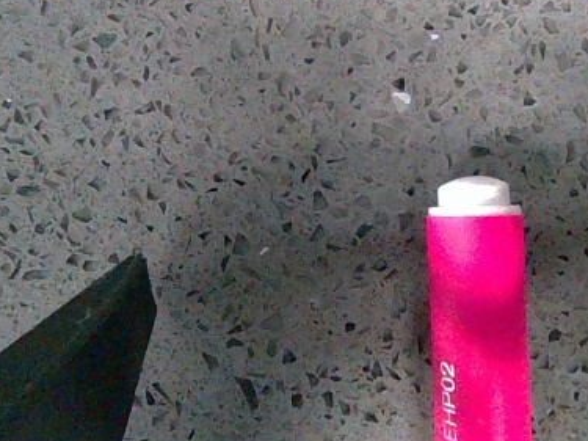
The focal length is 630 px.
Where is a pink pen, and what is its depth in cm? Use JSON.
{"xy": [475, 223], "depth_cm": 9.4}
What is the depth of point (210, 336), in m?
0.10
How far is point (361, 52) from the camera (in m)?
0.11
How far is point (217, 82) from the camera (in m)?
0.11
